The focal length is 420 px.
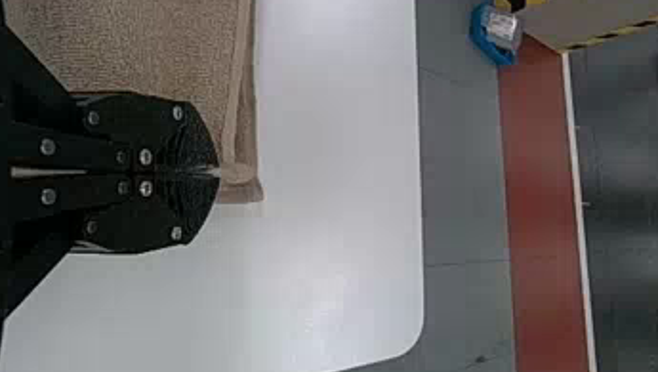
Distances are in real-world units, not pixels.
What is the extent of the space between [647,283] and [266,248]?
3.99 m

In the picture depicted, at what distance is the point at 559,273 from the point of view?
2.29 metres

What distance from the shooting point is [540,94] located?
94.64 inches

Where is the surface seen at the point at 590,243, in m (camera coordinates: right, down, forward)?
(1.708, 0.376, 2.598)

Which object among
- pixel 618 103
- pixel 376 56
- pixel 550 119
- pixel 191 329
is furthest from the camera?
pixel 618 103

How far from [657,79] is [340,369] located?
5.32 meters

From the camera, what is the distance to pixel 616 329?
271.8 cm

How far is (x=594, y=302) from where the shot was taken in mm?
2538

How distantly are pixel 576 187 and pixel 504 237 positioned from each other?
0.99m

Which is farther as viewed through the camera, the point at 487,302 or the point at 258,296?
the point at 487,302

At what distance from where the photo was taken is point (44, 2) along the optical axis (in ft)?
0.81

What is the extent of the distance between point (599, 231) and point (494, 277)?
1359 mm

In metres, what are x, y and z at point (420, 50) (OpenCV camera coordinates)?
(0.397, -0.587, 1.749)

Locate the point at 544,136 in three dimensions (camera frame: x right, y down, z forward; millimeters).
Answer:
(1280, -294, 2361)

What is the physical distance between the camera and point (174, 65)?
28.6cm

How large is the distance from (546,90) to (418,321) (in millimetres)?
2511

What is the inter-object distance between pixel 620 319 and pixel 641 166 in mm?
1511

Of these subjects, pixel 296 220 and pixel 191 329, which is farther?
pixel 296 220

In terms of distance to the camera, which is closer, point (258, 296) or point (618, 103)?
point (258, 296)

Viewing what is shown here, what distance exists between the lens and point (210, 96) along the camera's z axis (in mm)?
293

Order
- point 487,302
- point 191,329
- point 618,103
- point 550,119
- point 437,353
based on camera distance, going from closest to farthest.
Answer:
1. point 191,329
2. point 437,353
3. point 487,302
4. point 550,119
5. point 618,103

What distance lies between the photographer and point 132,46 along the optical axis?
0.895 ft

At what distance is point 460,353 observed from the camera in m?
1.69
